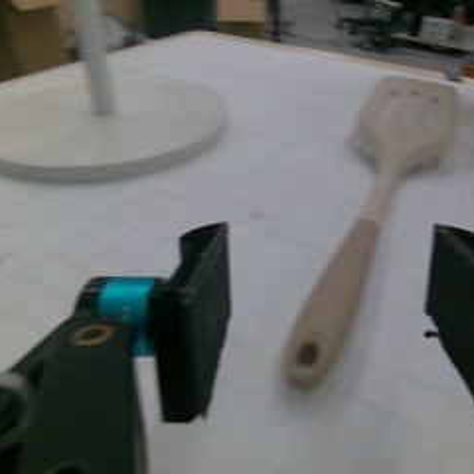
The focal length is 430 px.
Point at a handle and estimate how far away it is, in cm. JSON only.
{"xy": [324, 320], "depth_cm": 18.5}
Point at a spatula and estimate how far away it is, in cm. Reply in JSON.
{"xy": [405, 123], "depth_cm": 34.8}
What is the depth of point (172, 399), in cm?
7.9
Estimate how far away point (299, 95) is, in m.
0.452
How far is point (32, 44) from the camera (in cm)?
193.8
